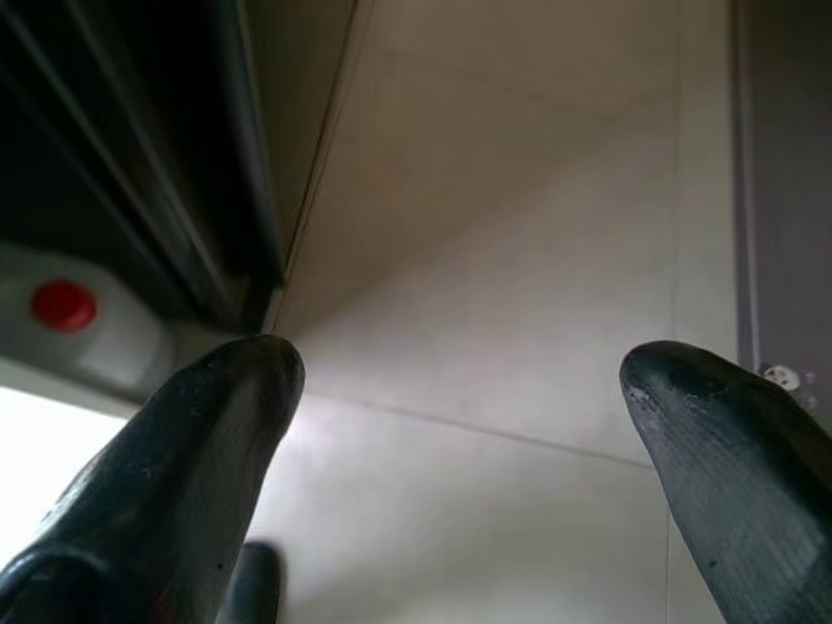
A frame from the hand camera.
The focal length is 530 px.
Does the red cap at (72, 320) stretch wider than 4 cm? -> yep
distance camera the red cap at (72, 320)
(in cm) No need to be exact. -> Roughly 45 cm.
